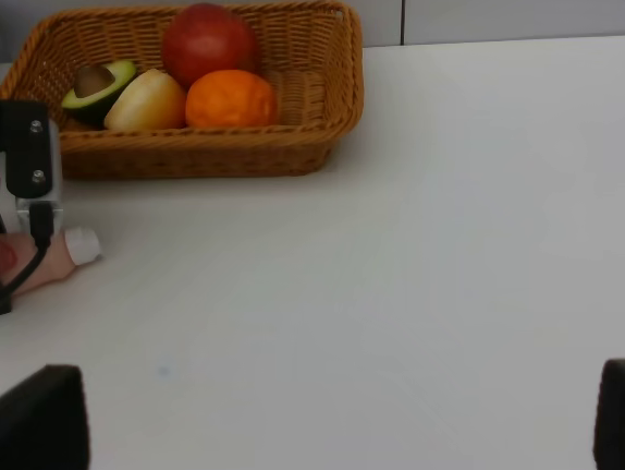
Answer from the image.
Operator: Would you say the light basket @ (345, 72) lies more than 20 centimetres from where the camera is?
Options: No | Yes
Robot: Yes
Operator: Would you say the surface at (157, 229) lies more than 90 centimetres from where the camera is?
Options: No | Yes
Robot: No
Operator: Would you say the surface at (291, 109) lies more than 39 centimetres from where the camera is?
Options: Yes | No
Robot: Yes
